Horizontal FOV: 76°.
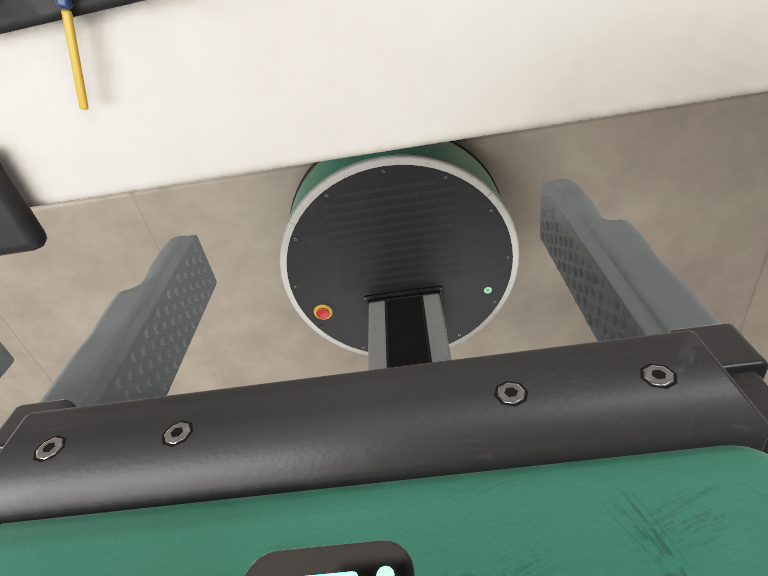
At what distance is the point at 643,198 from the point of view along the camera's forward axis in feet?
4.562

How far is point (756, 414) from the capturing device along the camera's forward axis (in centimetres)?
6.3

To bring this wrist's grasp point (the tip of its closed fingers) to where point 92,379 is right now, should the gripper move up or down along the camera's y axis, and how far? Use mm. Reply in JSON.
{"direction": "down", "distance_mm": 38}

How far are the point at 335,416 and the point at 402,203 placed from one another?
3.397 ft

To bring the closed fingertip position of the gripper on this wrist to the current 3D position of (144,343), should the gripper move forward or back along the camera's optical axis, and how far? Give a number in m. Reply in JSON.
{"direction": "back", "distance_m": 0.040}

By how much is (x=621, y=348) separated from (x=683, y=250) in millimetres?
1667

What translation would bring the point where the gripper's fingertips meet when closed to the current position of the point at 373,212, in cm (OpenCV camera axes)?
(-1.9, -15.0, 93.6)

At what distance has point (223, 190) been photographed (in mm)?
1352

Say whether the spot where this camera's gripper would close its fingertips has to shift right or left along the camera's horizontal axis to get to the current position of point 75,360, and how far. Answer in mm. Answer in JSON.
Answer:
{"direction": "left", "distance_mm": 67}

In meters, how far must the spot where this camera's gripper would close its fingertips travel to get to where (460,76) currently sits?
0.370

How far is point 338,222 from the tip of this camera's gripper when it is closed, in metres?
0.961

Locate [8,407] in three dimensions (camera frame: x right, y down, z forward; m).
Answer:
(-1.393, 0.443, 1.838)

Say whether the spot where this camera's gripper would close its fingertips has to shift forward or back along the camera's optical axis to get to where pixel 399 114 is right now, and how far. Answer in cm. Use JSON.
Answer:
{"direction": "forward", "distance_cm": 33.0}

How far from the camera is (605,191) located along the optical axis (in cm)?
137.6

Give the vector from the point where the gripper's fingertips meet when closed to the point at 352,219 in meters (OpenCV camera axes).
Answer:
(-0.066, -0.136, 0.945)

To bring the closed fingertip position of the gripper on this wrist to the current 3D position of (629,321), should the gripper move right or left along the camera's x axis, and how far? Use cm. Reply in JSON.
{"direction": "right", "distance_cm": 5.5}

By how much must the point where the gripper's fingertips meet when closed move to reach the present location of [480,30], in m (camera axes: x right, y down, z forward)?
(0.093, -0.217, 0.288)

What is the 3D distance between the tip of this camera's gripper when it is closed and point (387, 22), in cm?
35.9

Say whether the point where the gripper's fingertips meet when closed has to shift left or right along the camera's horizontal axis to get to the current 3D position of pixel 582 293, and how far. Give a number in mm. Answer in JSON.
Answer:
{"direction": "right", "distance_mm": 56}
